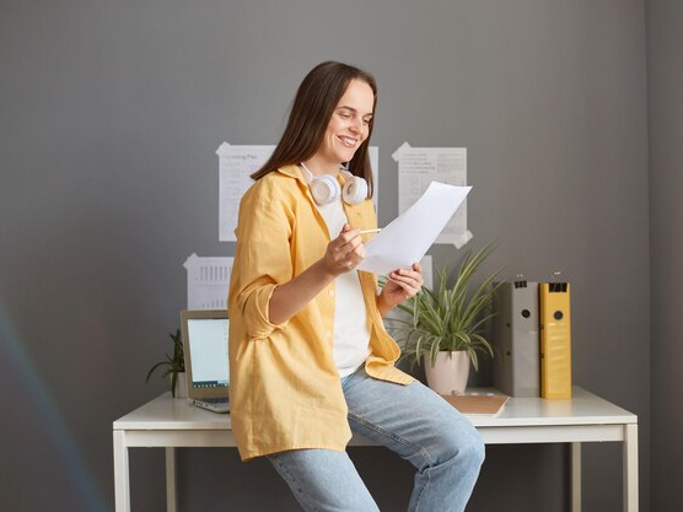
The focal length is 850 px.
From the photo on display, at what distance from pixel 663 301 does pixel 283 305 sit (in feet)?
4.58

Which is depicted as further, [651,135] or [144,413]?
[651,135]

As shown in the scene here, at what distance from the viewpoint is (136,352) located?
2.64 m

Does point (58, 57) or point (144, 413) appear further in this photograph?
point (58, 57)

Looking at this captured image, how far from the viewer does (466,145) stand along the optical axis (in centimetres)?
266

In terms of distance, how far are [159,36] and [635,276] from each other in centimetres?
167

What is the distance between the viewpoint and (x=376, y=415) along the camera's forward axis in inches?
73.2

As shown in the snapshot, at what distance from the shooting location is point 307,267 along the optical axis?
1.82m

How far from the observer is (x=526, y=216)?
2661 mm

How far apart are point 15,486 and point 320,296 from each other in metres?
1.41

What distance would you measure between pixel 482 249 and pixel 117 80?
125 cm

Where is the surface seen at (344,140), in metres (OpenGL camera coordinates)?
(0.01, 0.26, -1.92)

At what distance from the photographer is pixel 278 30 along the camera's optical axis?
2653 millimetres

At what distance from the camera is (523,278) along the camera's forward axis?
2.66 meters

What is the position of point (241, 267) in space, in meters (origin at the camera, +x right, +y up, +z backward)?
(-0.21, -0.02, -1.78)

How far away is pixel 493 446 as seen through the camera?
2.65 meters

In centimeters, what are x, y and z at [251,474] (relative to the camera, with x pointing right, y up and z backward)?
(-28, -68, -264)

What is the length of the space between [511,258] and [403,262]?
97 cm

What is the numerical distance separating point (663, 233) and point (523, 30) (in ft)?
2.52

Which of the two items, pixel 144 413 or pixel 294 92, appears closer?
pixel 144 413

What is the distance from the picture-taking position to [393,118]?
8.70 feet
